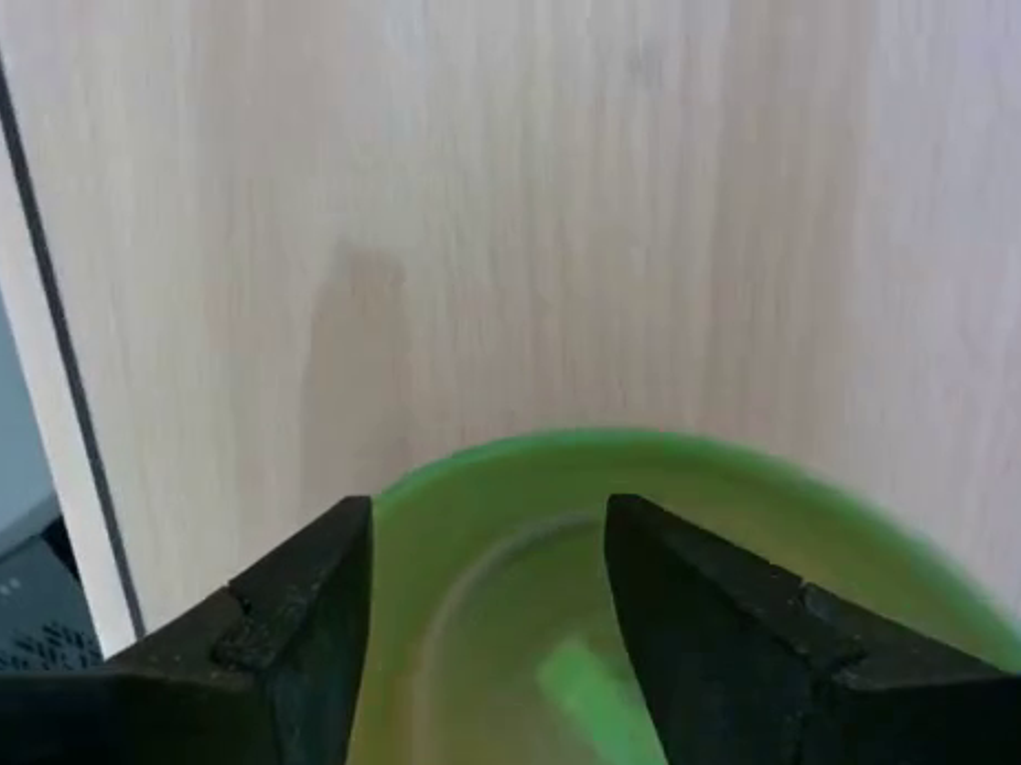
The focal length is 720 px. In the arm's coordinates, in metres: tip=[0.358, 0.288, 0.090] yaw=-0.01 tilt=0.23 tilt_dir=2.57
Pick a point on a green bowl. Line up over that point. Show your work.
Green bowl: at (501, 708)
Going straight down, the gripper lands at: (510, 455)
Error right in the picture ≈ 0.000 m
Error up in the picture ≈ -0.062 m
Picture right, in the arm's axes = (cos(yaw), sin(yaw)) = (cos(-0.01), sin(-0.01)) = (1.000, -0.010)
Picture up, in the arm's axes = (-sin(yaw), cos(yaw)) = (0.010, 1.000)
Move = error right * picture right + error up * picture up = 0.000 * (1.000, -0.010) + (-0.062) * (0.010, 1.000) = (-0.001, -0.062) m
Target = tip + move = (0.358, 0.288) + (-0.001, -0.062) = (0.357, 0.226) m
Distance to move = sqrt((-0.001)^2 + (-0.062)^2) = 0.062 m
Lined up already (within 0.02 m)? 0.062 >= 0.02, so no
